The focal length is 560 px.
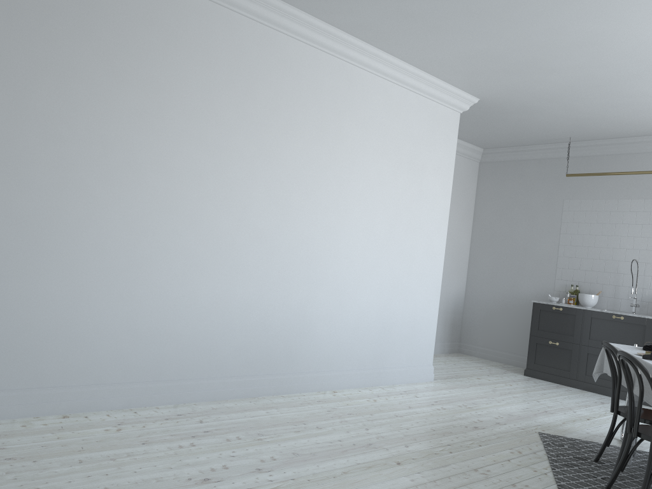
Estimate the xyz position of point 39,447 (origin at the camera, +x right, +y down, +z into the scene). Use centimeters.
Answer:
(-162, 115, 320)

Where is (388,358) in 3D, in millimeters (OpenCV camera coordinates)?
(665, 1218, 6050)

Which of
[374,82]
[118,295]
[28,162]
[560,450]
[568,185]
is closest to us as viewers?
[28,162]

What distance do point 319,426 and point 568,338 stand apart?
4.45 metres

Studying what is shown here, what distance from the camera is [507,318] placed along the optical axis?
28.5 feet

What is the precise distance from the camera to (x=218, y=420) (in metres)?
4.10

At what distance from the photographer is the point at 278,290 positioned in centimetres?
502

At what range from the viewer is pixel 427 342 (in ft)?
21.3

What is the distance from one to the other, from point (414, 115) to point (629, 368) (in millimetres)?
3406

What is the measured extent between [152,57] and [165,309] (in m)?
1.87

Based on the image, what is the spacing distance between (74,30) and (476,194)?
6981 mm

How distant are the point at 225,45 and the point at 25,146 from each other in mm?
1745

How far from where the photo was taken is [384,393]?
18.4ft

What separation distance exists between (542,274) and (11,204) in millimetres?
7077

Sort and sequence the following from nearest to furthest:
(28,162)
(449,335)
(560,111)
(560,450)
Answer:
1. (28,162)
2. (560,450)
3. (560,111)
4. (449,335)

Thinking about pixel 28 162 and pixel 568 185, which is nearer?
pixel 28 162

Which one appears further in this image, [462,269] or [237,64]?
[462,269]

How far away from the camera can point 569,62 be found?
5.26m

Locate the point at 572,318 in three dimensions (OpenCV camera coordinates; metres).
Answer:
(3.20, 0.96, 7.33)

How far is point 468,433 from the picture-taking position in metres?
4.54

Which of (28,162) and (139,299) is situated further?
(139,299)

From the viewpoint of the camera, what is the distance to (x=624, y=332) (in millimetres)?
6851

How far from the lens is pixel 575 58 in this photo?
16.9 feet
